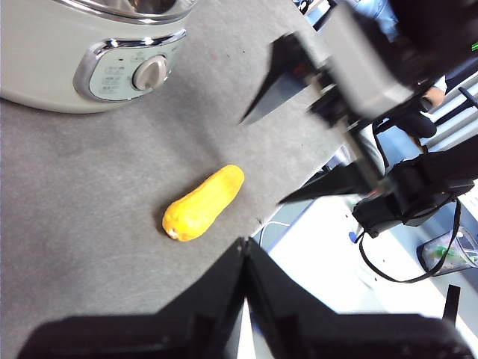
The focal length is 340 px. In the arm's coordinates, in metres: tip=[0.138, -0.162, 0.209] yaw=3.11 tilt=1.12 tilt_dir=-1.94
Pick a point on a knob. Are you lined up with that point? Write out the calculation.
Knob: pixel (150, 75)
Where the gripper would land if it went straight down: (97, 357)
Gap right in the image: about -0.032 m, ignoring height (the point only appears right of the landing spot because of the viewpoint)
Gap up in the image: about 0.215 m
Image right, in the arm's axes = (cos(yaw), sin(yaw)) = (cos(3.11), sin(3.11)) = (-1.000, 0.032)
Image up, in the arm's axes = (-sin(yaw), cos(yaw)) = (-0.032, -1.000)
Move = gap right * image right + gap up * image up = -0.032 * (-1.000, 0.032) + 0.215 * (-0.032, -1.000) = (0.025, -0.216) m
Target = tip + move = (0.138, -0.162) + (0.025, -0.216) = (0.163, -0.378) m
Length of the move = sqrt(0.025^2 + (-0.216)^2) = 0.217 m
Lined up (within 0.02 m)? 0.217 >= 0.02, so no
